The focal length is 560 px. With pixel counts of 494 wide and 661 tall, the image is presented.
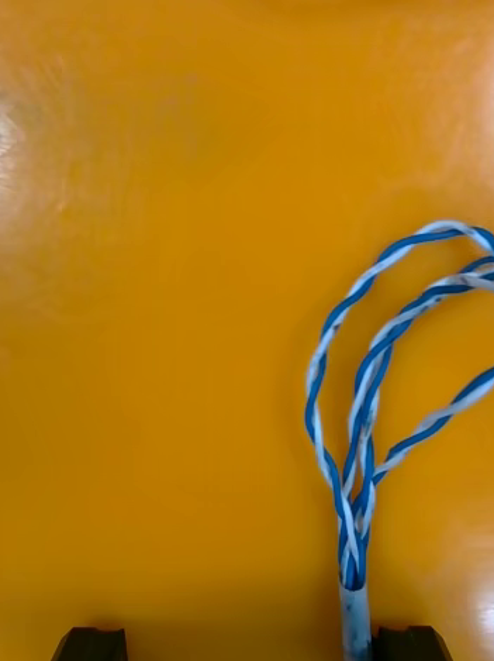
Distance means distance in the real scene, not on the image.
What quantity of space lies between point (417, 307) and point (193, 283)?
0.034 meters

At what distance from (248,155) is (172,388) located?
0.036 m

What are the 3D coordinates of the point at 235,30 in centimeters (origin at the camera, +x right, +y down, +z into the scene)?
(-0.1, -4.0, 7.8)

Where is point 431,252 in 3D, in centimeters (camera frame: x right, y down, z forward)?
(2.7, -1.1, 8.2)

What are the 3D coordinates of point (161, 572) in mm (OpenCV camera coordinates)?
(-15, 42, 93)

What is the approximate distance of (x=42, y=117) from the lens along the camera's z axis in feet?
0.263

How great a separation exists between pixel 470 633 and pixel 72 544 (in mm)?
72

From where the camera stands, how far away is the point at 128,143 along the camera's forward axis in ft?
0.265

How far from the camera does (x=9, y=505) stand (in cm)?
9.1

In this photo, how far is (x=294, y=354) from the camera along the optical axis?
0.086 metres

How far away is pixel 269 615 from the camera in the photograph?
94 mm

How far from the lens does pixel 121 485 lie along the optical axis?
0.090 m

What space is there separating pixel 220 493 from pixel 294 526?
0.045 ft

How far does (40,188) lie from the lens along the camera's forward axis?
8.2 cm

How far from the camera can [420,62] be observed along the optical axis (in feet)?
0.256

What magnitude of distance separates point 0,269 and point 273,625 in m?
0.075

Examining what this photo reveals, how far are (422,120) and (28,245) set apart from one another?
5.9cm

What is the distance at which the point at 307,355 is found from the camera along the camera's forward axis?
0.281 feet
